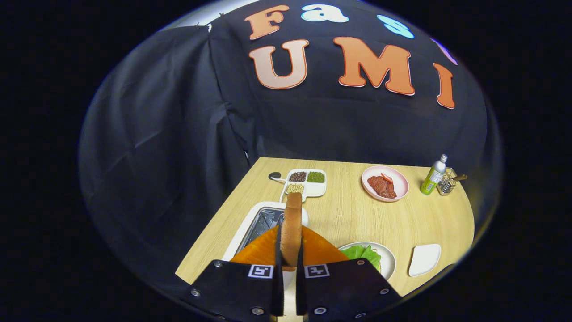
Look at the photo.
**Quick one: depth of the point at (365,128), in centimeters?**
62.9 centimeters.

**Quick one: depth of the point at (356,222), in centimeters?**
38.8 centimeters.

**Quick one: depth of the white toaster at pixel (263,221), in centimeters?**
27.6 centimeters.

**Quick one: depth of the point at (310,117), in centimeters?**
71.2 centimeters.

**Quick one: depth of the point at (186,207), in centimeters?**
69.1 centimeters.

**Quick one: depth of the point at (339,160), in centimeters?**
80.9 centimeters.

